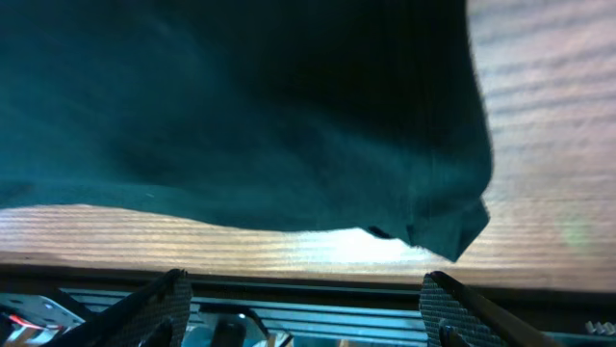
* **depth of the point at (369, 322):** 22.2 cm
* **Distance (the point at (126, 270), the point at (338, 212)):** 20.4 cm
* **line length the point at (369, 322) to the point at (269, 324):** 8.1 cm
